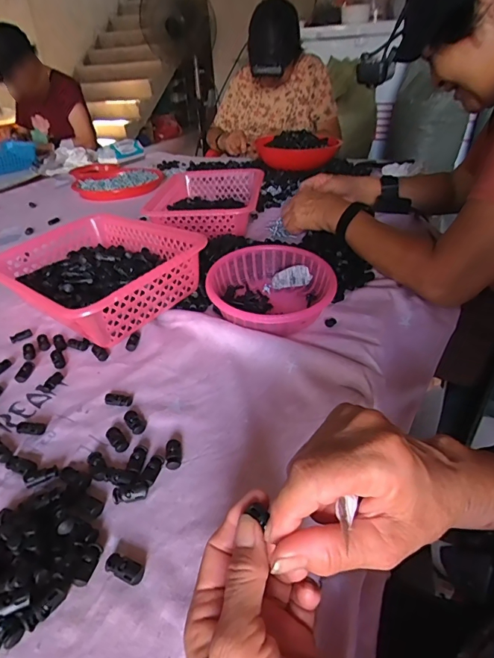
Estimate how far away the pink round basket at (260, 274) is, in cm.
57.3
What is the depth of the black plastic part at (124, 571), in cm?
29.9
